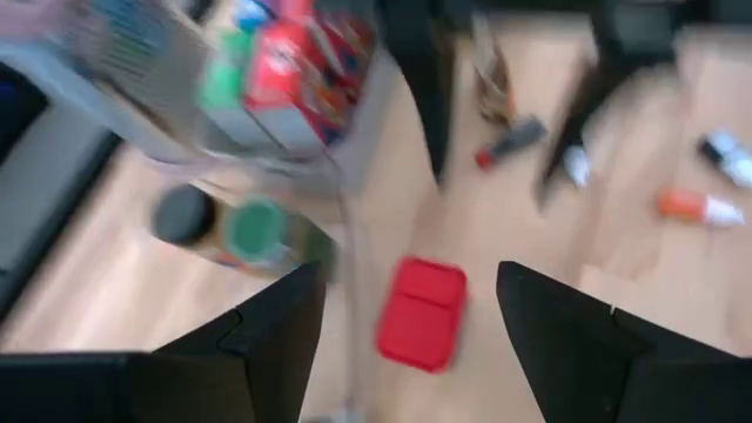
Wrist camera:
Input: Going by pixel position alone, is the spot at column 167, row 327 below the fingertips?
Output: Yes.
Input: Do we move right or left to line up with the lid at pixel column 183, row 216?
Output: I'm going with left.
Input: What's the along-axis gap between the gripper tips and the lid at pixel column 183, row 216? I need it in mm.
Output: About 148 mm.
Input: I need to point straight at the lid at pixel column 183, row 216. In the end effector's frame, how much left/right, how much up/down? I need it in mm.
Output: Shift 145 mm left and 35 mm down.
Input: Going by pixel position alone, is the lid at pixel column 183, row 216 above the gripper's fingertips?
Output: Yes.
